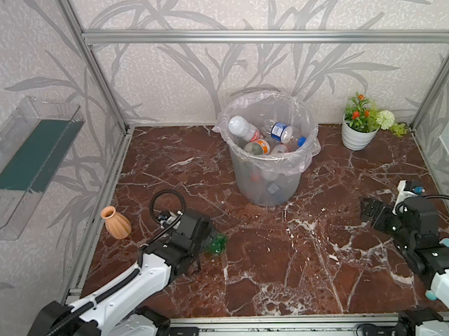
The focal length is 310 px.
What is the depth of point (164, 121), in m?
1.258
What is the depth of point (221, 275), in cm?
86.0
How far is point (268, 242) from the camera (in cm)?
92.7
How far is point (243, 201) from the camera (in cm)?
101.1
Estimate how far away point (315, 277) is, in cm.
85.7
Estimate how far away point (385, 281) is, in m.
0.854
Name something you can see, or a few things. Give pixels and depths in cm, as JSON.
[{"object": "green bottle yellow cap", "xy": [220, 243], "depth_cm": 87.6}, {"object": "white bottle red cap", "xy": [239, 125], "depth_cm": 87.2}, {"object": "potted plant white pot", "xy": [353, 140], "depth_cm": 109.4}, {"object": "terracotta ribbed vase", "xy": [119, 226], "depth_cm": 87.5}, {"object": "grey mesh waste bin", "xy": [265, 186], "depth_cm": 91.8}, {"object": "clear plastic bin liner", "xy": [255, 108], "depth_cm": 93.6}]
